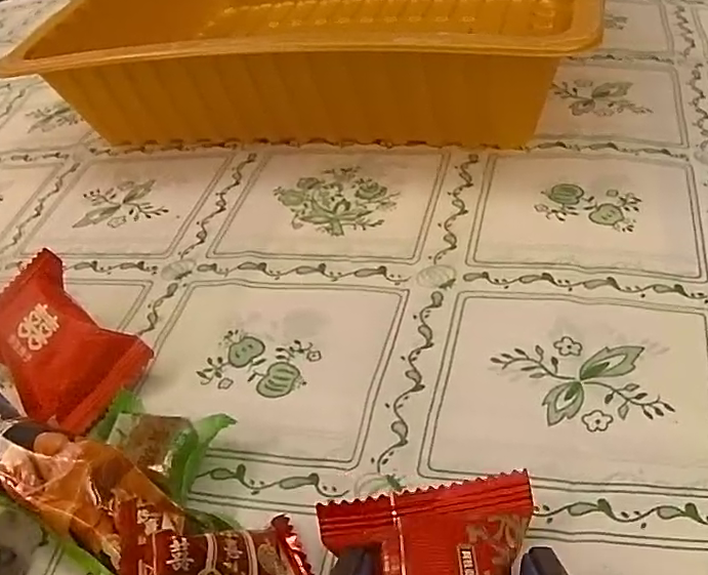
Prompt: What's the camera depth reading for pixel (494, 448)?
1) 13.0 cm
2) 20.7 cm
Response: 2) 20.7 cm

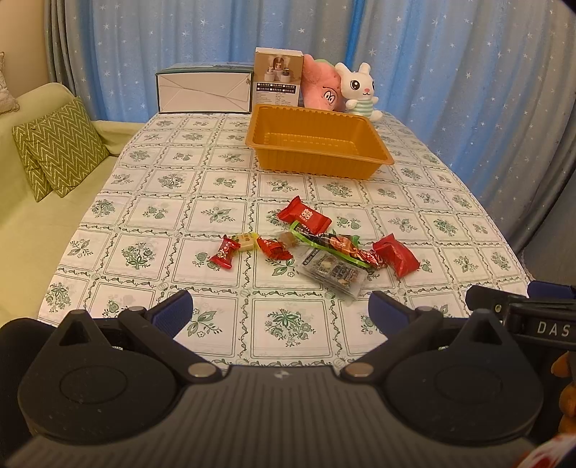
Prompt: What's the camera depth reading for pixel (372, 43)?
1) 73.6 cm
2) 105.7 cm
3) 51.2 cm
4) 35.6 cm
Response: 1) 73.6 cm

